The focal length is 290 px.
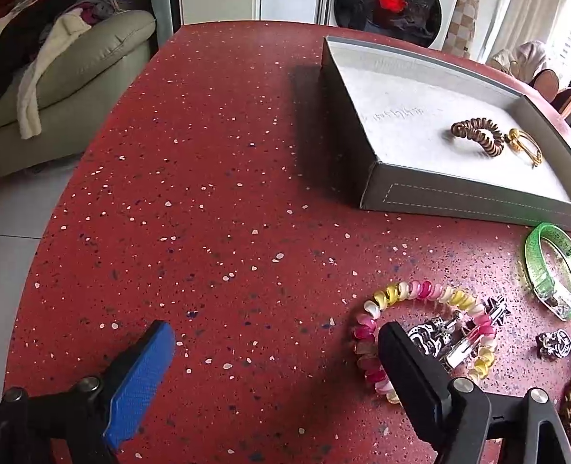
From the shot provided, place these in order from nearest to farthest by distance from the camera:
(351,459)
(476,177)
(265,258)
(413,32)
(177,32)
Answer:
(351,459)
(265,258)
(476,177)
(177,32)
(413,32)

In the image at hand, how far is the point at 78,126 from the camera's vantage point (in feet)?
2.359

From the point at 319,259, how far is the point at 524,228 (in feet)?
0.549

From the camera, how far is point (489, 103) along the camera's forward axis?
29.1cm

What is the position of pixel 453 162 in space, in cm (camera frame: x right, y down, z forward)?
(12.9, -5.4, 19.5)

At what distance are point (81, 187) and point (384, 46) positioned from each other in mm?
310

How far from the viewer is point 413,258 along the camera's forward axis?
147 millimetres

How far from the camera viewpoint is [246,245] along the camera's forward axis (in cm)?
14.6

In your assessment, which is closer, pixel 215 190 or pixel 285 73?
pixel 215 190

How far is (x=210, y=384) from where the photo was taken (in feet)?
0.348

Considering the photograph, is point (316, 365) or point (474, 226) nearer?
point (316, 365)

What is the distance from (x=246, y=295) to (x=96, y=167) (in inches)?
5.72

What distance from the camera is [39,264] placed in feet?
0.416

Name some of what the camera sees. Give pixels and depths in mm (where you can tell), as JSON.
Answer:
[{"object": "washing machine", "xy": [391, 0]}, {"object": "green bangle", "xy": [555, 269]}, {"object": "pink-yellow bead bracelet", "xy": [420, 296]}, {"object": "sofa", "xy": [82, 62], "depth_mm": 565}, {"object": "grey tray", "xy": [482, 205], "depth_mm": 151}, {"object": "brown spiral tie", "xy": [477, 136]}]

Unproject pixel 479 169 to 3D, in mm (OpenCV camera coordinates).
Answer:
(155, -51, 194)

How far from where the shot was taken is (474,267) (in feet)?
0.479

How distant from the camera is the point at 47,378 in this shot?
0.094 m

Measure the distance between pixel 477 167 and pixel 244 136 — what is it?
0.183 meters
